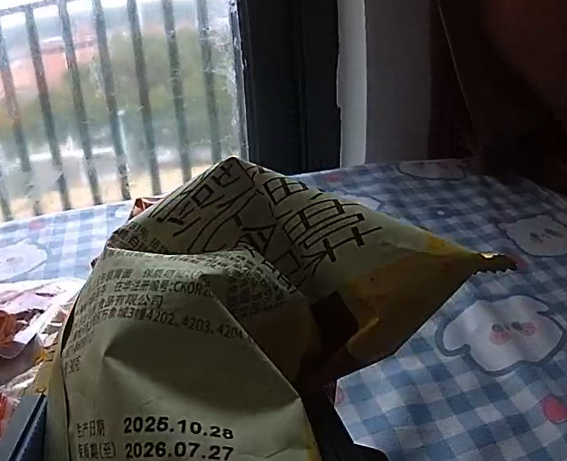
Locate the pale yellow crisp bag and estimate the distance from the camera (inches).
(194, 451), 2.8 in
